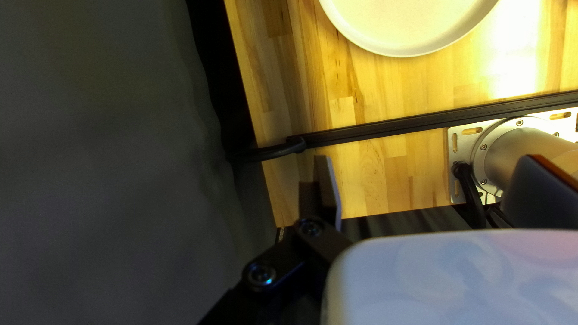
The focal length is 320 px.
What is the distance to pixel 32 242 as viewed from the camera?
0.24 m

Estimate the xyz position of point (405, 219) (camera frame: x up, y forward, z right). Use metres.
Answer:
(-0.081, 0.516, 0.189)

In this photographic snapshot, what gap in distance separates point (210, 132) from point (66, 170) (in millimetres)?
306

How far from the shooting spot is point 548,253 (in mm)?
73

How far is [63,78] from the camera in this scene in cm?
28.9

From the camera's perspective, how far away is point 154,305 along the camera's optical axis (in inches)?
14.35

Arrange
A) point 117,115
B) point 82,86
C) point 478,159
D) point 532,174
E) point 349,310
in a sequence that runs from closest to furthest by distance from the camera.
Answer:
point 349,310 < point 532,174 < point 82,86 < point 117,115 < point 478,159

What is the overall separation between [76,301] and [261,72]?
0.35 m

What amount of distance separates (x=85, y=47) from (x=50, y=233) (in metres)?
0.18

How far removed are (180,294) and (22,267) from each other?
20.9cm

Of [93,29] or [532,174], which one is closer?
[532,174]

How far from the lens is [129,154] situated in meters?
0.36

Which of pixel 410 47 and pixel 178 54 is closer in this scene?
pixel 410 47

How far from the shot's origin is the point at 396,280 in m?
0.07

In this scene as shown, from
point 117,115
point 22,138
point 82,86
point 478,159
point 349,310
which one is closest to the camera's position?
point 349,310

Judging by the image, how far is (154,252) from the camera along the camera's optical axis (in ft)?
1.24

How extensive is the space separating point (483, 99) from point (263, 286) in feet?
1.57

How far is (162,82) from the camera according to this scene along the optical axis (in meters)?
0.45

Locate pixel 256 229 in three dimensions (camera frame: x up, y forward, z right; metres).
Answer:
(-0.127, 0.678, -0.067)

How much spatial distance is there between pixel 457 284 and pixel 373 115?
0.43 meters

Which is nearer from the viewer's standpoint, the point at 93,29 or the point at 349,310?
the point at 349,310

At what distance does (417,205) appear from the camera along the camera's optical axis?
0.52m

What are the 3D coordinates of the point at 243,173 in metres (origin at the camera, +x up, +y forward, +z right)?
(-0.008, 0.626, -0.086)
